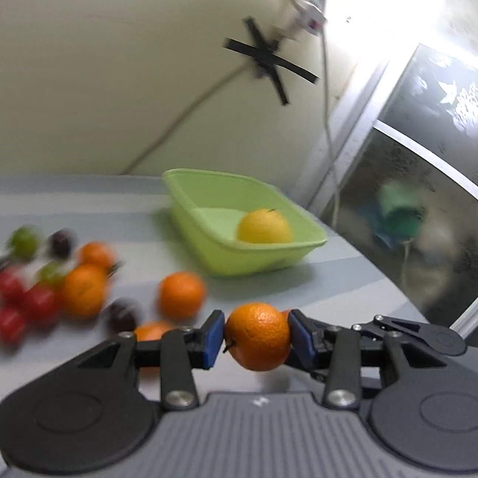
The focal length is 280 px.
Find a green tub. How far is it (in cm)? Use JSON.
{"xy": [272, 253], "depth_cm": 28.5}
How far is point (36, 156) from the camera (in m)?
0.262
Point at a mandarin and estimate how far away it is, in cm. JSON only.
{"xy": [258, 335], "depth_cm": 12.2}
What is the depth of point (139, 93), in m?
0.308
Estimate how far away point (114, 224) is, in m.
0.284
